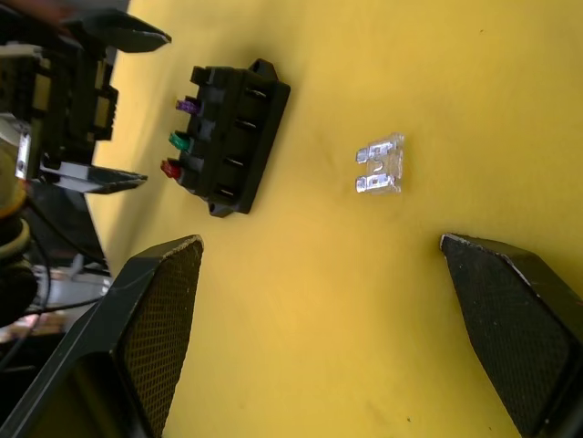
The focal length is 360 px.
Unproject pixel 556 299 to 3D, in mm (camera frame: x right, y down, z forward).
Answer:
(48, 15, 63)

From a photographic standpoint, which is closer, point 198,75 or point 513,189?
point 513,189

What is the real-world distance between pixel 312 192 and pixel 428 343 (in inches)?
2.76

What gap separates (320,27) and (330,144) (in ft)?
0.185

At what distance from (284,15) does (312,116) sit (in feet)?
0.217

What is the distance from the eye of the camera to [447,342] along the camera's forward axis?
0.094 meters

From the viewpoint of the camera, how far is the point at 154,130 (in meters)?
0.304

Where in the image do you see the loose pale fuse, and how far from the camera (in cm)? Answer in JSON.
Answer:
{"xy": [380, 165], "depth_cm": 11.4}

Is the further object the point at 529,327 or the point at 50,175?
the point at 50,175

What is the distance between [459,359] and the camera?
0.091 m

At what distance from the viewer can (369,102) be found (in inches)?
4.94

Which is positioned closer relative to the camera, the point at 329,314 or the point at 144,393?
the point at 144,393

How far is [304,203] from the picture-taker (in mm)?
146

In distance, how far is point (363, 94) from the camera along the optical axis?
5.04 inches

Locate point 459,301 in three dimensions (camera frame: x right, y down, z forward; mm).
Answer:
(43, 22, 89)

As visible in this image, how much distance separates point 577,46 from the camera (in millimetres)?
82

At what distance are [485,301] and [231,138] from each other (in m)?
0.122

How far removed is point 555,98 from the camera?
0.084 metres
